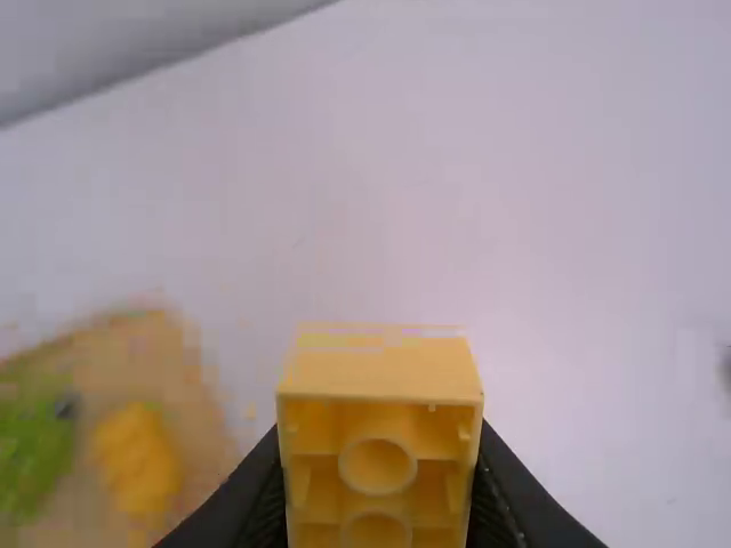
(1) depth of pixel x=587, y=169
(in meters) Just the number.
Solution: 0.331
(2) Please report the distance between the lens and the yellow block at x=380, y=381. (in meters) Just the number.
Solution: 0.070
(3) how far away is pixel x=165, y=469 from the camera in this shot
(in meters) Just the number.
Solution: 0.253
(4) Calculate the distance from the yellow block at x=380, y=381 to pixel x=166, y=403. (in meters) Just the number.
Solution: 0.259
(5) I'd like the distance from the camera to pixel x=166, y=403. (in meters) Just the number.
Solution: 0.282
(6) What depth would a depth sensor at the camera report for pixel x=133, y=232? (in meters) Just the number.
Solution: 0.314
(7) What's the straight distance from pixel x=94, y=215 over to pixel x=276, y=276? (in meters) Just the number.
Solution: 0.141
(8) Say the depth of pixel x=588, y=242. (in meters) Just the number.
Solution: 0.316
